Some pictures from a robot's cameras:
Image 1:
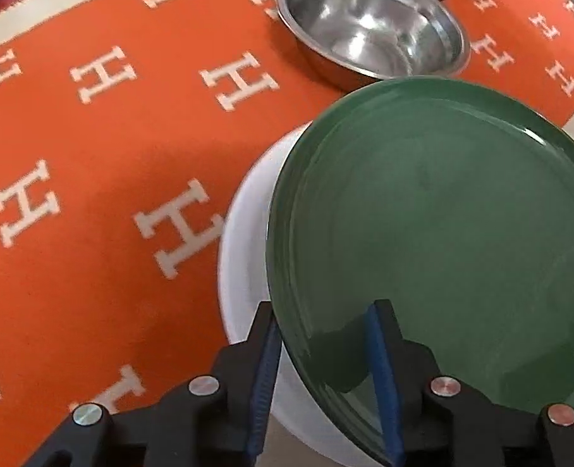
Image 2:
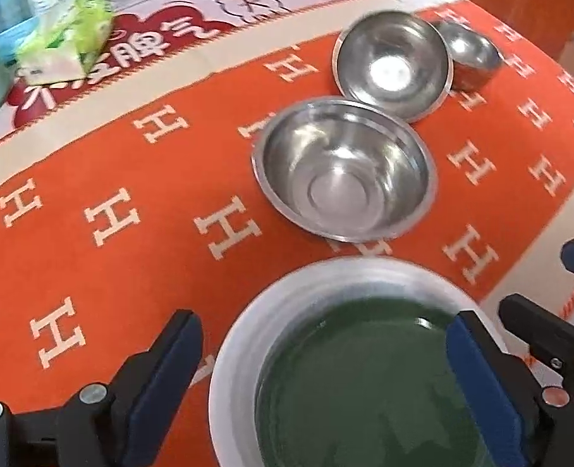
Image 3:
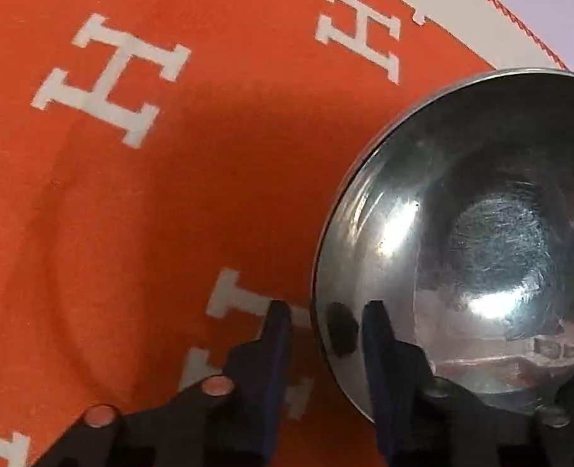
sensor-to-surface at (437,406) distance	0.068 m
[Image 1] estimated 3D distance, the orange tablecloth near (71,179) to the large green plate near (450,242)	0.222 m
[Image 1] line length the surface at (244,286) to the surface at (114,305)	0.075 m
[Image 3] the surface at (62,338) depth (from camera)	0.104 m
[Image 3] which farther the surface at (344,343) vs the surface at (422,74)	The surface at (422,74)
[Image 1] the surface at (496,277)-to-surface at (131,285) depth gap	0.058 m
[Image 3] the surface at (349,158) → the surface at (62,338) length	0.124 m
